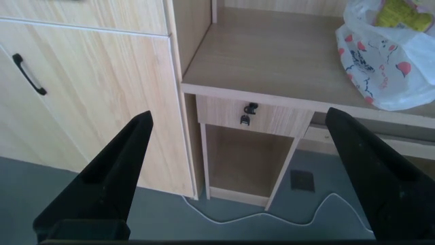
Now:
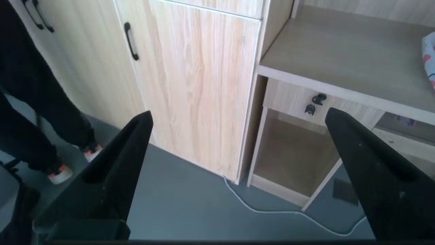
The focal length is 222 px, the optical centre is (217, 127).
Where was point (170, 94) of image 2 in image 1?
[96, 126]
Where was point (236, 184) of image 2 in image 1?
[196, 199]
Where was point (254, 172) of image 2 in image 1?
[210, 185]
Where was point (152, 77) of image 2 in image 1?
[70, 110]
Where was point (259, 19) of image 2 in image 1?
[167, 35]
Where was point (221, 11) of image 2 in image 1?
[123, 31]
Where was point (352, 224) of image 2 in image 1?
[312, 212]
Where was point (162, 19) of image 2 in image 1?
[58, 46]
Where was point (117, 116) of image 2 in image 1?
[46, 155]
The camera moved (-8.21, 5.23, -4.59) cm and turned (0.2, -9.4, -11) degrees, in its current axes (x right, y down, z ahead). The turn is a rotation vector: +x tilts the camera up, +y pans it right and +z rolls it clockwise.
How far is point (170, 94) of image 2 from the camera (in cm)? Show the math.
In image 1: (96, 126)
Lens distortion: small
With the camera's turn undone = (96, 126) rotated by (-0.2, 9.4, 11) degrees = (142, 109)
Shift in x = 142 - 170 = -28 px
Pixels from centre = 142 - 217 = -75 px
Depth = (focal length × move right - pixels from centre × move ahead) / shift = (222 × (-8.21) - (-75) × (-4.59)) / (-28) = (-1822.62 - 344.25) / (-28) = -2166.87 / (-28) = 77.4 cm
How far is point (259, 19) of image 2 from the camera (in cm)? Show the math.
In image 1: (167, 35)
Lens distortion: small
With the camera's turn undone = (167, 35) rotated by (-0.2, 9.4, 11) degrees = (222, 33)
Shift in x = 222 - 259 = -37 px
Pixels from centre = 222 - 217 = 5 px
Depth = (focal length × move right - pixels from centre × move ahead) / shift = (222 × (-8.21) - 5 × (-4.59)) / (-37) = (-1822.62 - (-22.95)) / (-37) = -1799.67 / (-37) = 48.6 cm
